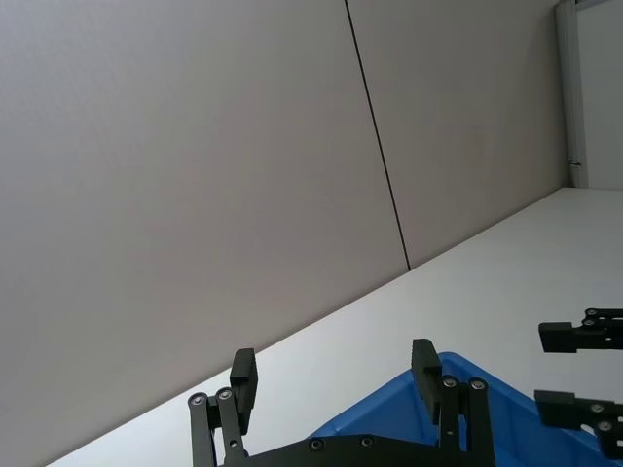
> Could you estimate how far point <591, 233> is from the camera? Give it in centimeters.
Depth: 60.5 centimeters.
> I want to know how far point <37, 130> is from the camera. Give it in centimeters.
Roughly 40.0 centimeters.
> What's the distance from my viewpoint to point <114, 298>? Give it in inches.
Somewhere near 17.8 inches.
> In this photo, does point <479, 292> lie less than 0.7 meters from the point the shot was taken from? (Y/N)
Y
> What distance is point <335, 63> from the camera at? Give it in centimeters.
The camera is 54.1 centimeters from point <335, 63>.
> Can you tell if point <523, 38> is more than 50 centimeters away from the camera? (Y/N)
Y
